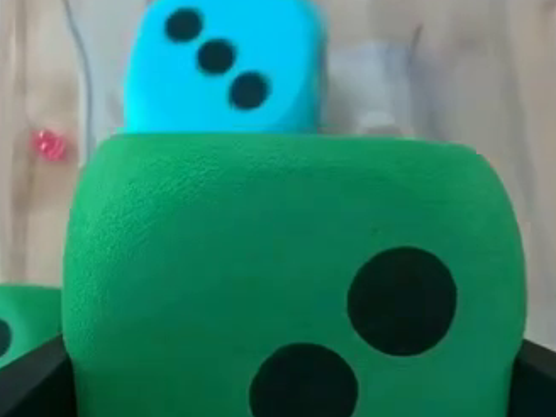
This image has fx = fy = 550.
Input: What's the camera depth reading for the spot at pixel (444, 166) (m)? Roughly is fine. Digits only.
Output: 0.09
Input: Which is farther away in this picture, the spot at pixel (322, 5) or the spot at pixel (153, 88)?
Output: spot at pixel (322, 5)
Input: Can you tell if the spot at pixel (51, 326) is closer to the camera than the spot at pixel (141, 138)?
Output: no
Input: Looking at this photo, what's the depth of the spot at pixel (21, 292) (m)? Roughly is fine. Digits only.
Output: 0.22
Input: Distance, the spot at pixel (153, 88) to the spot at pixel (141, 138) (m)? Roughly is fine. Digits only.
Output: 0.15
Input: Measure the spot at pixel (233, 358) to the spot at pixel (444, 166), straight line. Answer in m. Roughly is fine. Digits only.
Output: 0.04
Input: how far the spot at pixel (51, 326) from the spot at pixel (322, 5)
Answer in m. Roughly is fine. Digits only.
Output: 0.23
